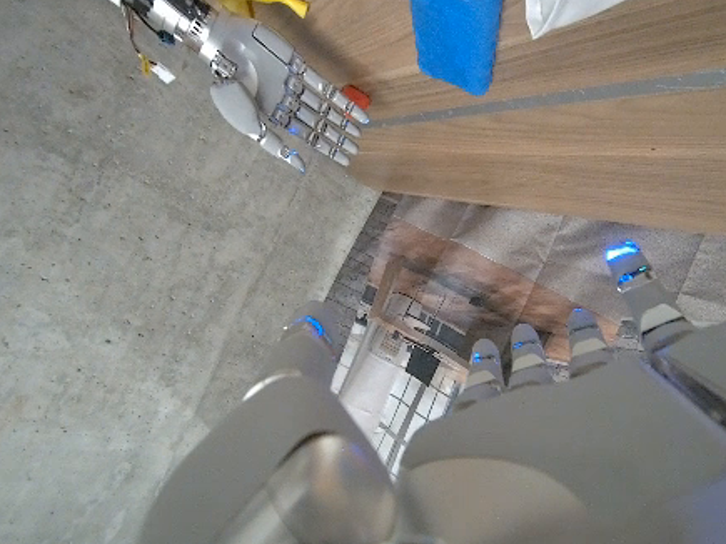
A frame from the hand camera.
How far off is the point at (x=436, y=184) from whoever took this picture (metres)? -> 0.797 m or so.
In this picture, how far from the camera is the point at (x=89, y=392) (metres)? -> 0.868 m or so.
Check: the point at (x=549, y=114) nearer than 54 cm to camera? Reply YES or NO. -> YES
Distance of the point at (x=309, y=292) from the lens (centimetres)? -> Roughly 107.6 cm.
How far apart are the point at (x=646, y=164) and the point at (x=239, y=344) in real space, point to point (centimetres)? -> 93.4 cm
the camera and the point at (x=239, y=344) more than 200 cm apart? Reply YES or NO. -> NO
